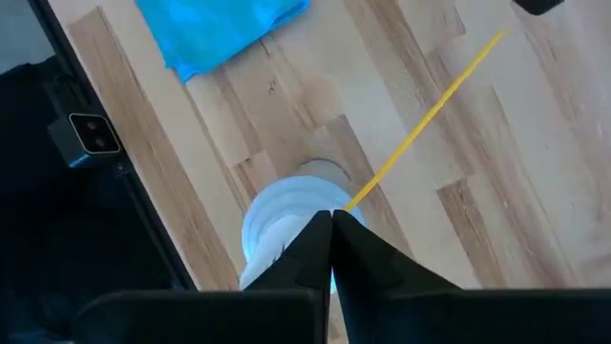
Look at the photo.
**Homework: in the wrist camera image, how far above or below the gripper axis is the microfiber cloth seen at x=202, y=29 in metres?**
up by 0.082 m

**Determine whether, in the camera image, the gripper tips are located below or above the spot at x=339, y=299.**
above

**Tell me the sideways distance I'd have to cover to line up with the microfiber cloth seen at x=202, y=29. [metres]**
left by 0.109 m

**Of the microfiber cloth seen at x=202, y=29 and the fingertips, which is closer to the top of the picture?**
the microfiber cloth seen at x=202, y=29

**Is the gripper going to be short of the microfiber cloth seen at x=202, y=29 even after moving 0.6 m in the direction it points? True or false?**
false

